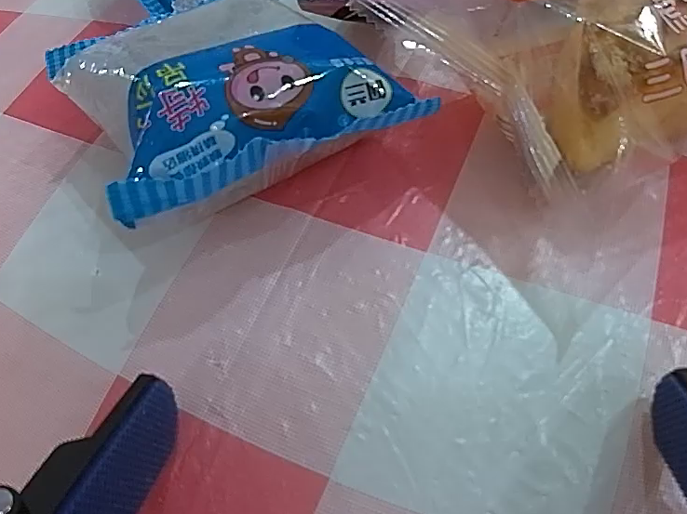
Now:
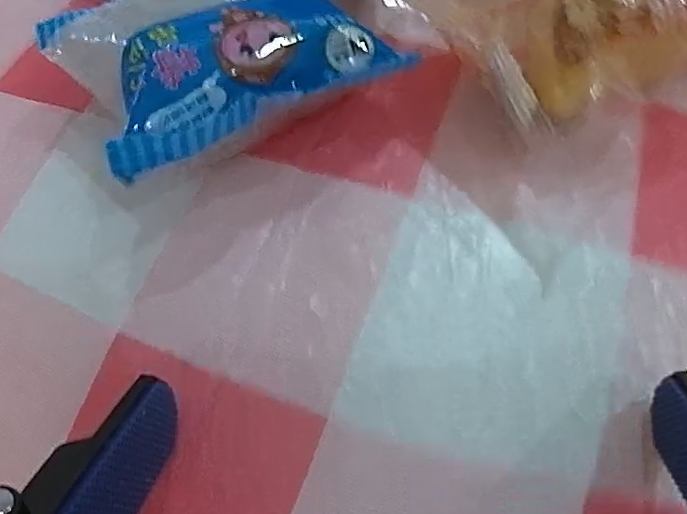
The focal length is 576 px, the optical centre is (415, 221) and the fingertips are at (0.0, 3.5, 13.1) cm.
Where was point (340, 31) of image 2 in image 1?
[356, 73]
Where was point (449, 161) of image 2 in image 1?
[467, 213]
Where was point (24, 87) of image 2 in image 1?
[34, 114]
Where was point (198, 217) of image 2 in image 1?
[204, 263]
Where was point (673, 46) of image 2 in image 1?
out of view
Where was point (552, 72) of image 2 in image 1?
[577, 123]
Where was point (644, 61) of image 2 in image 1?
[673, 114]
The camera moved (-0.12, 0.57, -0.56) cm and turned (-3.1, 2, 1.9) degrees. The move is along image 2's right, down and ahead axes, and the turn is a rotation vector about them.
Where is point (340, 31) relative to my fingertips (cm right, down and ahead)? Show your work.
In image 1: (356, 73)
Lens distortion: too large to triangulate
Estimated depth ≈ 13.8 cm
Right of the camera ≈ -1.9 cm
Down from the camera ≈ -4.8 cm
Offset = (right, down, depth) − fingertips = (-1.9, -4.8, 13.8) − (0.0, 3.5, 13.1) = (-1.9, -8.3, 0.7) cm
Between the fingers? no
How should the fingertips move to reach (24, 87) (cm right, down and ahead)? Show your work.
In image 1: (34, 114)
Lens distortion: too large to triangulate
Estimated depth ≈ 16.9 cm
Right of the camera ≈ -14.2 cm
Down from the camera ≈ -4.8 cm
Offset = (right, down, depth) − fingertips = (-14.2, -4.8, 16.9) − (0.0, 3.5, 13.1) = (-14.2, -8.3, 3.8) cm
Between the fingers? no
